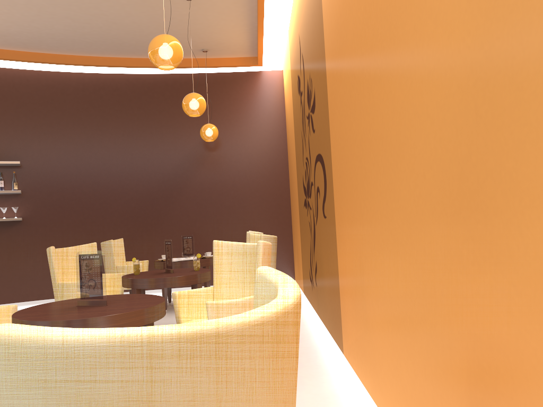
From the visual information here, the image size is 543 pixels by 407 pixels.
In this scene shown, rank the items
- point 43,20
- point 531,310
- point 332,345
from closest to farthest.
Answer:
point 531,310 < point 332,345 < point 43,20

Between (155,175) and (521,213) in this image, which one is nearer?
(521,213)

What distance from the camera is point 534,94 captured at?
980 millimetres

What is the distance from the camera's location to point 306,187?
5486 mm

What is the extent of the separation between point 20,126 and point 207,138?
297 cm

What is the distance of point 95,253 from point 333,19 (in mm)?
2186

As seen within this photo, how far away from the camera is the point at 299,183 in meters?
6.31

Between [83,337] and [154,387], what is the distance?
115 mm

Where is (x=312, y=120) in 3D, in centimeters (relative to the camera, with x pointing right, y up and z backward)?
(40, 82, -466)

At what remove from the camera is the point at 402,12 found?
178cm

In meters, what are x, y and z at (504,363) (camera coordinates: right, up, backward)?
(0.58, -0.40, -1.16)

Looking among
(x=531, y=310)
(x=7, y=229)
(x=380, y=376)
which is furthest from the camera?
(x=7, y=229)

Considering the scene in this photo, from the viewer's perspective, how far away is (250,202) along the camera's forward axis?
8.18m

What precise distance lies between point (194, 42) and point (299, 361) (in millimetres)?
5394

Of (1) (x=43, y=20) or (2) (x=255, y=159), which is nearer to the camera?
(1) (x=43, y=20)

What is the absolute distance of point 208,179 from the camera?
8.14 metres

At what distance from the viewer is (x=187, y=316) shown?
333cm

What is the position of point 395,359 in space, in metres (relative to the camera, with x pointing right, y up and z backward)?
(0.56, -0.71, -2.14)

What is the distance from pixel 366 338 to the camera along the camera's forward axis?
2714mm

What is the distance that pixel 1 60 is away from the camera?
7.25 meters

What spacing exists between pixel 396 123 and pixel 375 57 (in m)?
0.44

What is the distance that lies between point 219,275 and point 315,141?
5.56 feet

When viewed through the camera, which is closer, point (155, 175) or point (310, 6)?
point (310, 6)
